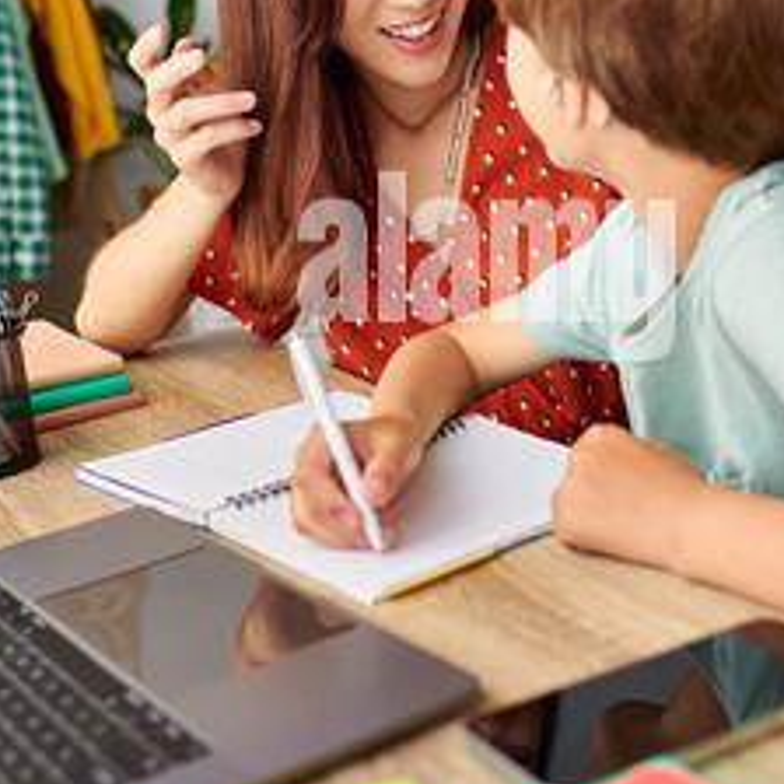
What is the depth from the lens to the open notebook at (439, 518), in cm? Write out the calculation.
Edge pixels: (76, 478), (550, 518)
Actual size across the line of sight ≈ 31.5 cm
Apparent size = √((550 − 76)² + (518 − 478)²) = 476 px
Focal length ≈ 1730 px
Distance from the camera = focal length × actual size / apparent size = 1730 × 31.5 / 476 = 114.5 cm
